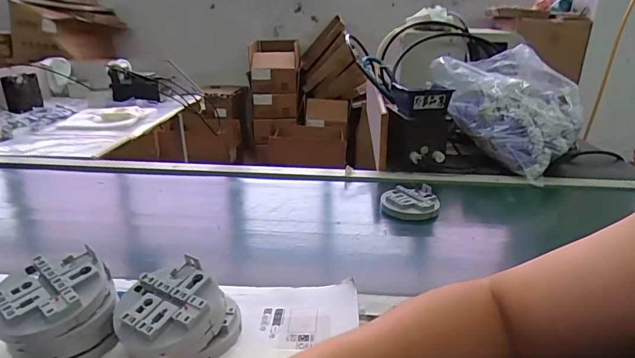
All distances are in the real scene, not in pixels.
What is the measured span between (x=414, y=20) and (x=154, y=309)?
121.6 centimetres

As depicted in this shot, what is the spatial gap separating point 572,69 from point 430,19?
1.40m

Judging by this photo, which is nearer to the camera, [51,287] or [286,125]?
[51,287]

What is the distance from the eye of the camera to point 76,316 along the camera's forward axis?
0.41 metres

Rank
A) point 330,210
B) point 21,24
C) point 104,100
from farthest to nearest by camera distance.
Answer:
point 21,24
point 104,100
point 330,210

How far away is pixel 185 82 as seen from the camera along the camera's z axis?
1649mm

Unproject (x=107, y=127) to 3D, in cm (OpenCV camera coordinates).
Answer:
(-60.2, -14.7, 123.6)

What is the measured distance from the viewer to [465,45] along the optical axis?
1287 millimetres

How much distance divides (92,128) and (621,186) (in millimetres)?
1328

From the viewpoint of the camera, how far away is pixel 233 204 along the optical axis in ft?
2.56

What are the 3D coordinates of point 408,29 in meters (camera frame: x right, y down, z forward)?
(0.280, -0.458, 1.326)

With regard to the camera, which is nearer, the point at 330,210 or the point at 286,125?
the point at 330,210

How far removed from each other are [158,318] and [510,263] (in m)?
0.84

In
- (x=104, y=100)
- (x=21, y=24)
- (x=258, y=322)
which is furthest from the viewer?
(x=21, y=24)

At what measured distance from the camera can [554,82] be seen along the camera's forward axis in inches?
40.45

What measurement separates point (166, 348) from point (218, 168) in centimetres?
58.6

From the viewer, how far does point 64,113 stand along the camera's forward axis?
136.5cm

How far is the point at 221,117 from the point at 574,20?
2.13 meters

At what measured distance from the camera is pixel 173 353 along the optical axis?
0.41 metres

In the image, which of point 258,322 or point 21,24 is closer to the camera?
point 258,322

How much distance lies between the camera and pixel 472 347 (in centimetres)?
33.8

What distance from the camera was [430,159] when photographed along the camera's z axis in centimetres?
95.1

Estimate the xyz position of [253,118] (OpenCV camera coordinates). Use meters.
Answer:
(-0.399, -0.377, 2.703)
